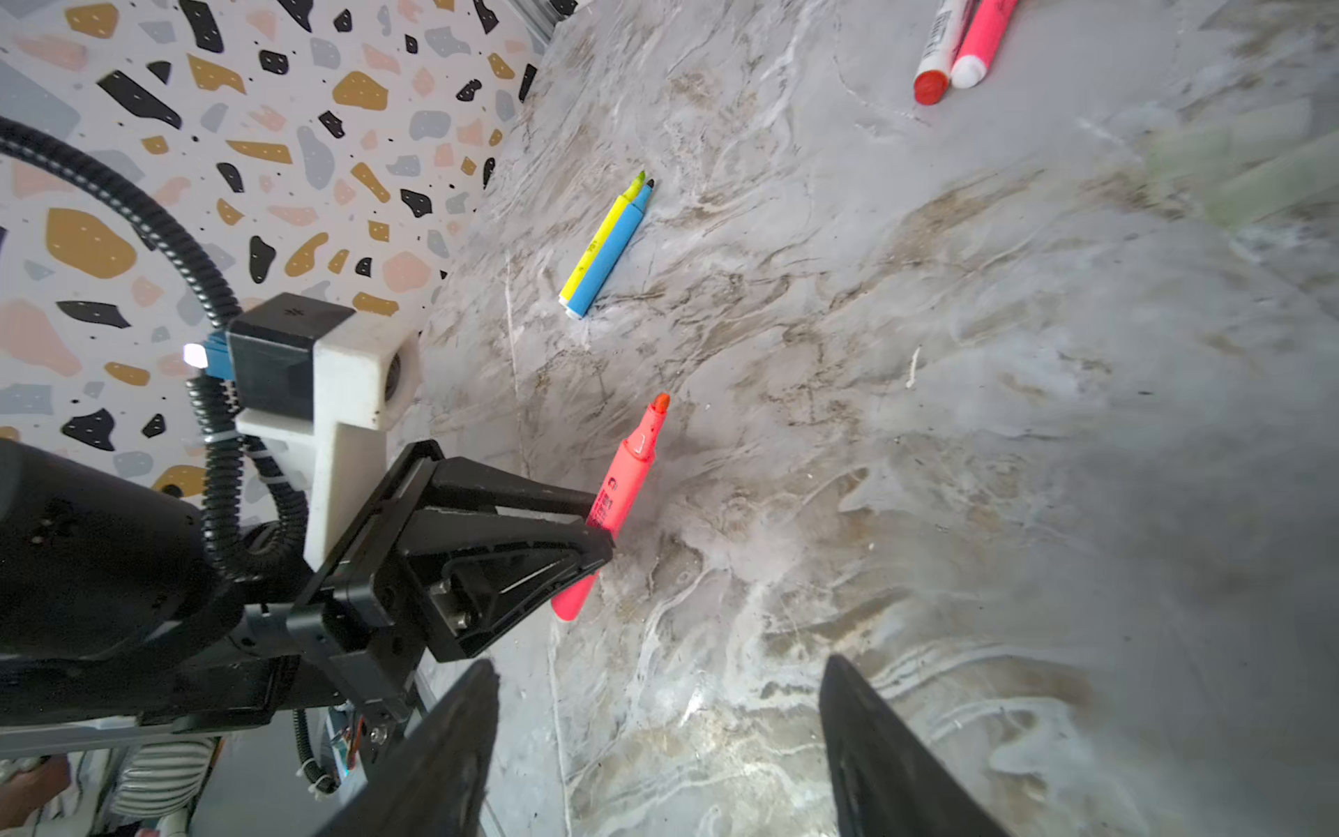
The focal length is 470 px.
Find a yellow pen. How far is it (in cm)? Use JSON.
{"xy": [625, 199], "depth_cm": 38.9}
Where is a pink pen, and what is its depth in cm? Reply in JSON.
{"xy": [987, 27], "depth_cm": 22.7}
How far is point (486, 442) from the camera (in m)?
0.434
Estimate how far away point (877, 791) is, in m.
0.071
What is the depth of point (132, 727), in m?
0.238
